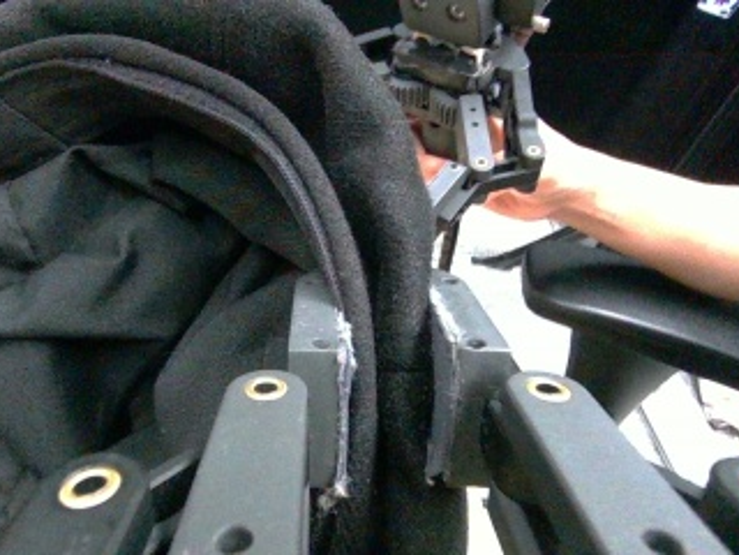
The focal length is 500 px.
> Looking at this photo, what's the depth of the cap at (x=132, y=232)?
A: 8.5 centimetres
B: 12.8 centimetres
B: 12.8 centimetres
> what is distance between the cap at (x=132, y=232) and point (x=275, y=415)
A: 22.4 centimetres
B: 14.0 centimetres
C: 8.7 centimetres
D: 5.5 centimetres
C: 8.7 centimetres
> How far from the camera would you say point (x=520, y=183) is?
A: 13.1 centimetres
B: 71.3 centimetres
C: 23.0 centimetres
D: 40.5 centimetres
C: 23.0 centimetres
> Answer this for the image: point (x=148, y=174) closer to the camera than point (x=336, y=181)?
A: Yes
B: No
B: No
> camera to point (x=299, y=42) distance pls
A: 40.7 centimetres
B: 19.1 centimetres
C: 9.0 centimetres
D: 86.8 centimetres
C: 9.0 centimetres
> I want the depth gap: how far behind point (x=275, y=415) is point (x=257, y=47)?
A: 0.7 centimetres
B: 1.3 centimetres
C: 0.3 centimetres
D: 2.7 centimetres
D: 2.7 centimetres
